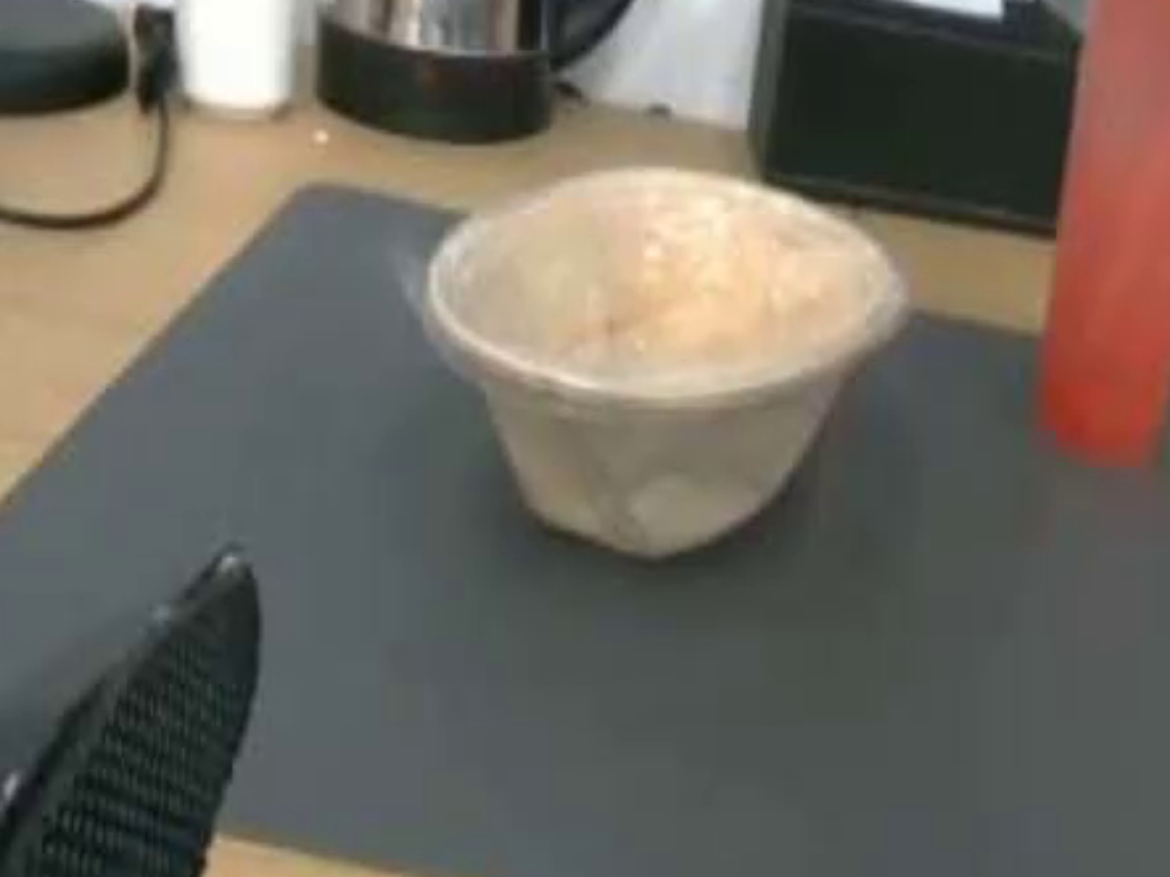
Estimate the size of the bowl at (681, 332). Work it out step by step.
True size ~ 13.6 cm
Edges: (594, 176), (773, 497)
Apparent size = sqrt((773 - 594)**2 + (497 - 176)**2) = 368 px
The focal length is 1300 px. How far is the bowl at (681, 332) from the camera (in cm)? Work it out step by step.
Depth = focal length * true size / apparent size = 1300 * 13.6 / 368 = 48.0 cm
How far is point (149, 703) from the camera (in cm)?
9.9
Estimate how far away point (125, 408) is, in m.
0.476
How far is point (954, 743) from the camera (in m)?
0.398
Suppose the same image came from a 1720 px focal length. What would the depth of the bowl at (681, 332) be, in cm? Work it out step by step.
Depth = focal length * true size / apparent size = 1720 * 13.6 / 368 = 63.6 cm
